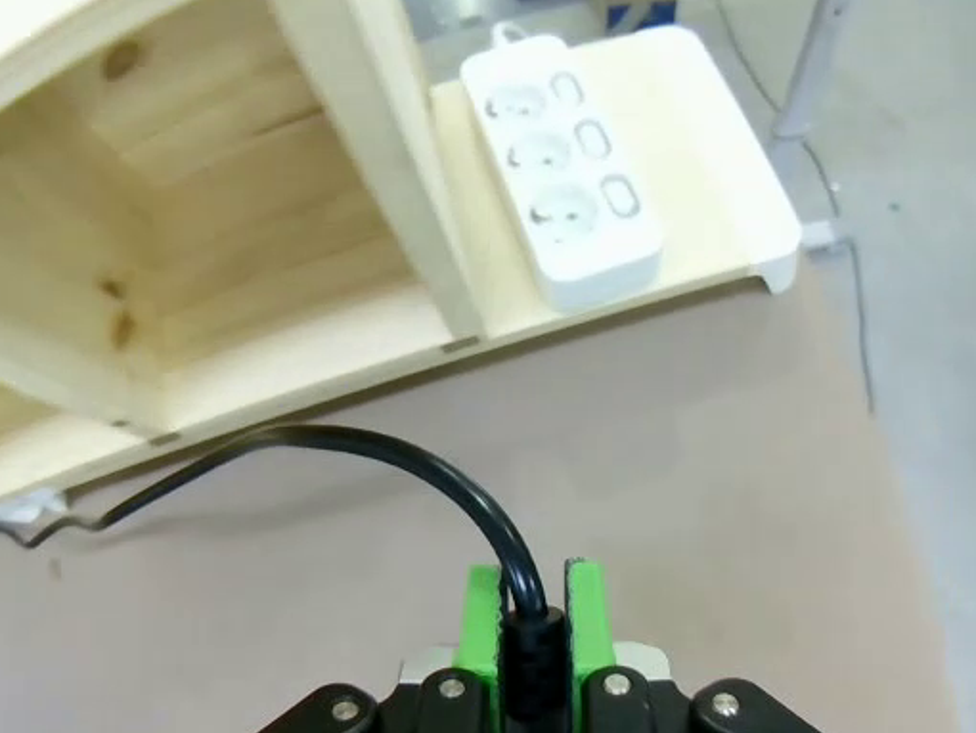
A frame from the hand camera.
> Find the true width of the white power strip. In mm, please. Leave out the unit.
66
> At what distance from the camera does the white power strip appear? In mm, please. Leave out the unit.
370
